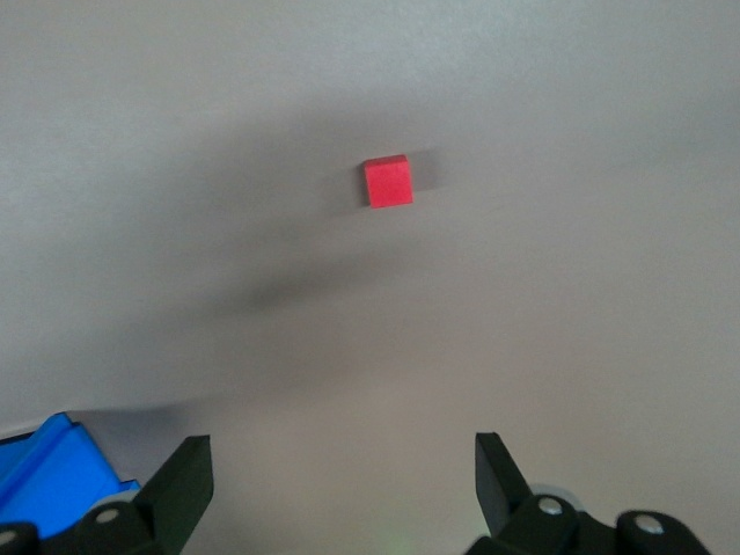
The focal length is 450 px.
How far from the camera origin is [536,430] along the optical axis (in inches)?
20.08

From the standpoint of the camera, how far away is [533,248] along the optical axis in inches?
16.49

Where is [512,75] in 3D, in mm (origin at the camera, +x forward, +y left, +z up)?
(358, -115, 162)

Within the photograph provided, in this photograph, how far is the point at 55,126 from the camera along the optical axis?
375 mm

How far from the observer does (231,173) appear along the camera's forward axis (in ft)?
1.284

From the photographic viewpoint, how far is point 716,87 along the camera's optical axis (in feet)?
1.180

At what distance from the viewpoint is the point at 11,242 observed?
1.371 feet

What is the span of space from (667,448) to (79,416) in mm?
682

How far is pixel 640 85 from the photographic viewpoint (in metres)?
0.359

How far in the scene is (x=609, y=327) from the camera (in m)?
0.453

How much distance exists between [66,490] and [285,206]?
376 millimetres

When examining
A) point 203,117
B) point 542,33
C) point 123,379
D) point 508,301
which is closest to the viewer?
point 542,33

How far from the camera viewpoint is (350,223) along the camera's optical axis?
16.13 inches

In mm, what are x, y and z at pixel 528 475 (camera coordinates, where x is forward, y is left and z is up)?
(540, -193, -241)

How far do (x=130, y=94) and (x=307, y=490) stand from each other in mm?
469

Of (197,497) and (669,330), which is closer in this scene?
(197,497)

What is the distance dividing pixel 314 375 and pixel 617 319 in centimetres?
31.8

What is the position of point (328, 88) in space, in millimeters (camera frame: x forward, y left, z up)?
(363, 34, 153)

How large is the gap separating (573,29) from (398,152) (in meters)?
0.163

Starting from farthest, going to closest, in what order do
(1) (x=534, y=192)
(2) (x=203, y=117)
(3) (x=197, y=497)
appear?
(1) (x=534, y=192) → (2) (x=203, y=117) → (3) (x=197, y=497)

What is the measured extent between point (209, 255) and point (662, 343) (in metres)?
0.468

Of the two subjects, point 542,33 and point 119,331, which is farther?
point 119,331
